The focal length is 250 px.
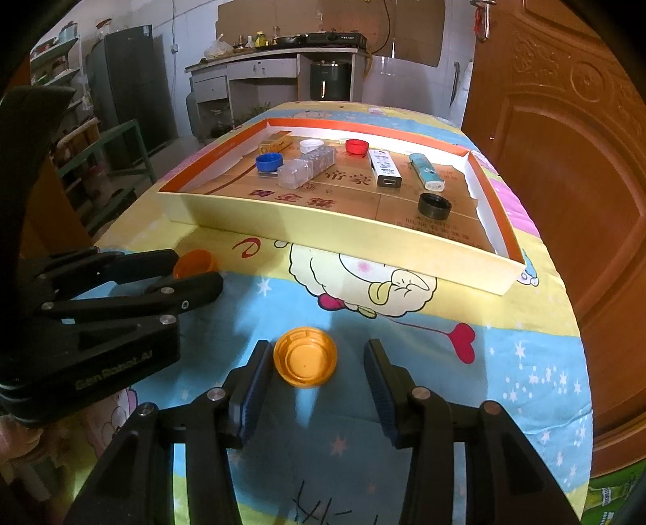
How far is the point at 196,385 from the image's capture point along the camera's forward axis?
0.113 m

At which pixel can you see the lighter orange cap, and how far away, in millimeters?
(305, 358), 120 millimeters

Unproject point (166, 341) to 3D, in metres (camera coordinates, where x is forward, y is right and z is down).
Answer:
(0.079, -0.058, 0.023)

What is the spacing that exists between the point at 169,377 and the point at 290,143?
0.314 metres

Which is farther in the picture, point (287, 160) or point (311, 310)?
point (287, 160)

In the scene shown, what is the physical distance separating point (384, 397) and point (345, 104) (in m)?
0.686

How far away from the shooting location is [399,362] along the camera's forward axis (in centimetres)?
12.2

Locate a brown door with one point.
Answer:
[565,202]

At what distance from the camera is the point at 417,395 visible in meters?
0.075

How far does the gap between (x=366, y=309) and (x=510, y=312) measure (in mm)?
111

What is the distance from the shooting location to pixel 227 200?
161 millimetres

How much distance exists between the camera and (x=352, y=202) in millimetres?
201

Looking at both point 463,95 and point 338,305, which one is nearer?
point 338,305

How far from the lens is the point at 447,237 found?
173 mm

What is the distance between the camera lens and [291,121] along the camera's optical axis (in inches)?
12.13

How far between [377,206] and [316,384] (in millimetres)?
150

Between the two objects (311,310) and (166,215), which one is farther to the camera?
(166,215)

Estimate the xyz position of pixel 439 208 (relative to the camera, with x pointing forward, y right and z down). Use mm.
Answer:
(186, 100, -62)

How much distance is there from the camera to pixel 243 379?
0.284ft
